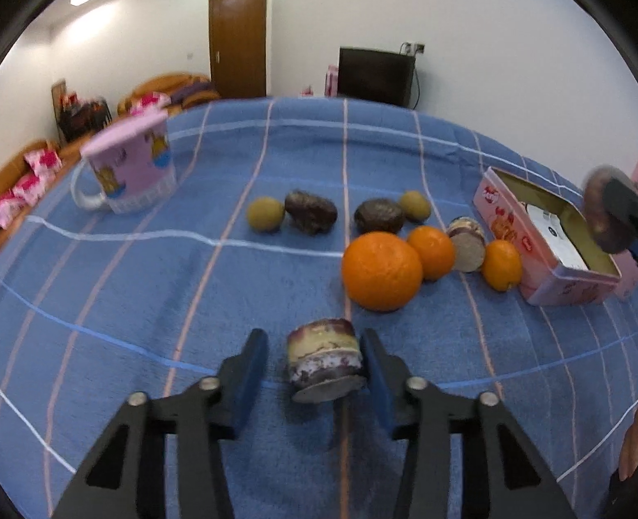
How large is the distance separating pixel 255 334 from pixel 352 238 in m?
0.109

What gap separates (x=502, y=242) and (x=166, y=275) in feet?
0.800

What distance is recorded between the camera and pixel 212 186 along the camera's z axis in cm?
22.7

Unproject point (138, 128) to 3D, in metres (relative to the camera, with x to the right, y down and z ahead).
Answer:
(-0.160, -0.120, 0.159)

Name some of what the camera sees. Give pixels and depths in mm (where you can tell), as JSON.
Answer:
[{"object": "blue checked cloth", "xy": [156, 300], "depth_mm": 133}, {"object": "open pink tin box", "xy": [554, 283]}, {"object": "cut purple-and-cream fruit chunk", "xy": [325, 359], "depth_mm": 92}, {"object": "upturned pink mug", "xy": [131, 164], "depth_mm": 172}]

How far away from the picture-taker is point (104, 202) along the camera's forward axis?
19.8cm

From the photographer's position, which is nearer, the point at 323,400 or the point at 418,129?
the point at 323,400

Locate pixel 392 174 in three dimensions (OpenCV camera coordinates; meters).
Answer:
(0.080, -0.093, 0.254)

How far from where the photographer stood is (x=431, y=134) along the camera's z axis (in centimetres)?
26.0

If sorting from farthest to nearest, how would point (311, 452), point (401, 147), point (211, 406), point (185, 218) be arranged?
point (401, 147), point (185, 218), point (311, 452), point (211, 406)

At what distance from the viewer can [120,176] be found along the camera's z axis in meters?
0.171

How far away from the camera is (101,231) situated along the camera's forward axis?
0.584 feet

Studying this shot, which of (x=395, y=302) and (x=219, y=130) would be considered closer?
(x=395, y=302)

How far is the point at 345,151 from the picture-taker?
0.262m

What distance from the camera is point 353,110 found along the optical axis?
0.265 meters

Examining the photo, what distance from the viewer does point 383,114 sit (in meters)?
0.265

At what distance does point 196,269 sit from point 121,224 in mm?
122

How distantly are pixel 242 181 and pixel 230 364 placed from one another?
0.629 feet
